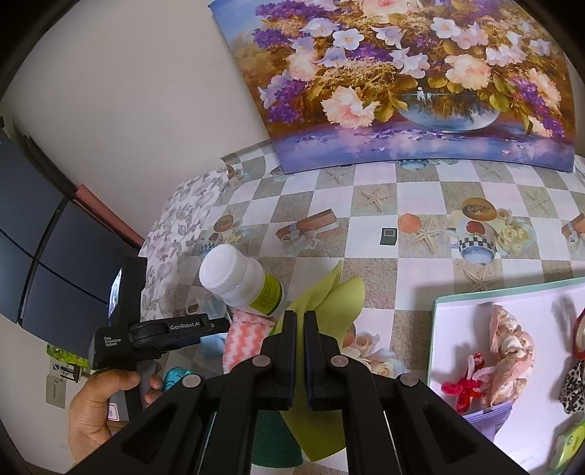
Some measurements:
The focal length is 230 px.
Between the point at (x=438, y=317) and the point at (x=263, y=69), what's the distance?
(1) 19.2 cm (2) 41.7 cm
2
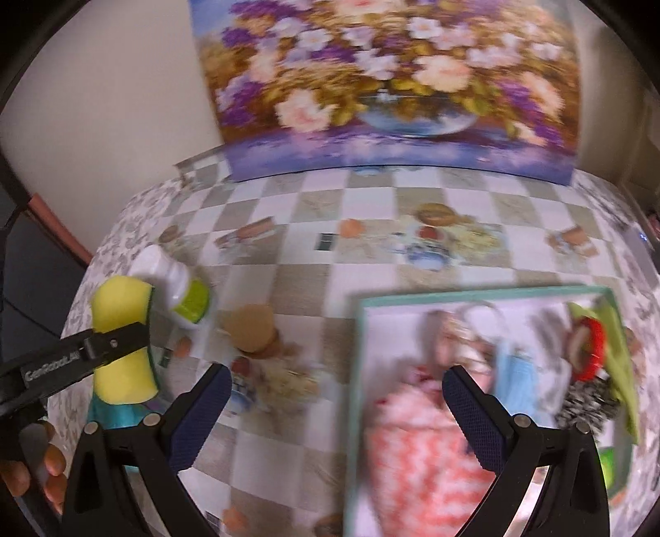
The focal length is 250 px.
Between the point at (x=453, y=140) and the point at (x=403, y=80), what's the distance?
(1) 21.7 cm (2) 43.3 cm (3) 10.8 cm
3
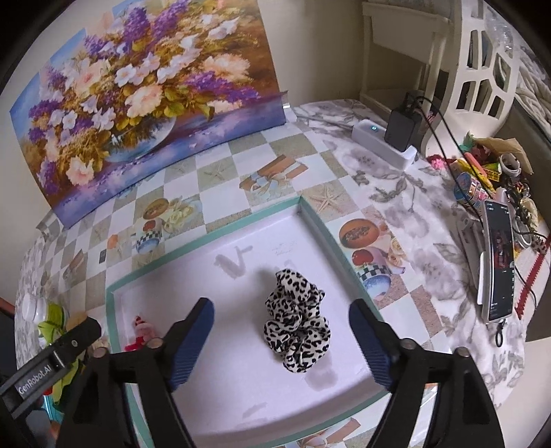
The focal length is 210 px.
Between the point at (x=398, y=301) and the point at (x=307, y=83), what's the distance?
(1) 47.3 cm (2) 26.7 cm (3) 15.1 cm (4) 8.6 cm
1
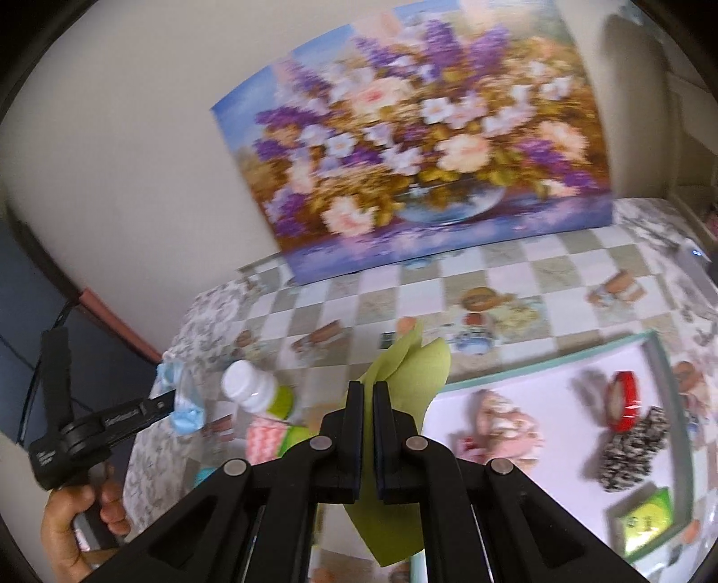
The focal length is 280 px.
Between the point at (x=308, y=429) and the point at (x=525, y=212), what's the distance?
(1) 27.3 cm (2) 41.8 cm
2
